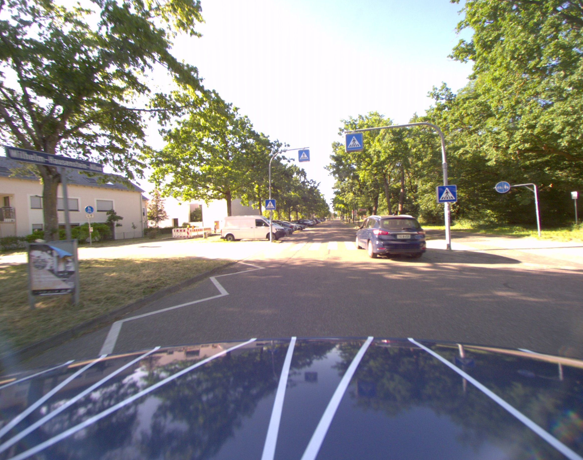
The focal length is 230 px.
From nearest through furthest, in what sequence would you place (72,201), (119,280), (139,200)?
(119,280), (72,201), (139,200)

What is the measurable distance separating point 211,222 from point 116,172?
44953 millimetres

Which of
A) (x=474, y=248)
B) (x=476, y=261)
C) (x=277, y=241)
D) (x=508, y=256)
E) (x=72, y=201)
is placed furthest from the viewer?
(x=72, y=201)

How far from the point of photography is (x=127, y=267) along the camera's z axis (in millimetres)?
8623

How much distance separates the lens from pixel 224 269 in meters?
8.12

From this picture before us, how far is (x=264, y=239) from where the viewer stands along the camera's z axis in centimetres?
1772

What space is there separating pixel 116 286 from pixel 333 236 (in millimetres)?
17039

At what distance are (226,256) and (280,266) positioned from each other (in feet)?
14.1

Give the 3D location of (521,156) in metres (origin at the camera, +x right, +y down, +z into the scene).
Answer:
(18.73, -6.03, 18.11)

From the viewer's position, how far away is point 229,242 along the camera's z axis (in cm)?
1791

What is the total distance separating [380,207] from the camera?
148 ft

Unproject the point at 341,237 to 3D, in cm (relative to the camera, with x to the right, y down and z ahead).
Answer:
(439, 64, 1998)

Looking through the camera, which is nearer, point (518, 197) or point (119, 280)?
point (119, 280)

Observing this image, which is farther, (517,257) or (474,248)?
(474,248)

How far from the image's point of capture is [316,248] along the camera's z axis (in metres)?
13.1

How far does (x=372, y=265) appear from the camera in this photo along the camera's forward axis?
7.99 m

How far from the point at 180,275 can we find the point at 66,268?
10.1ft

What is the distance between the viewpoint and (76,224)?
26.7 meters

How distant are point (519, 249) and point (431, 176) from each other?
42.7 ft

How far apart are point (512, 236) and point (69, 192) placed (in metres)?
40.7

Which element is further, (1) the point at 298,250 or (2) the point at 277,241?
(2) the point at 277,241

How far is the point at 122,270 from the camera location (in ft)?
26.9

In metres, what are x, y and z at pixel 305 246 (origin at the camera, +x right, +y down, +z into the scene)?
(0.89, 1.03, 14.06)
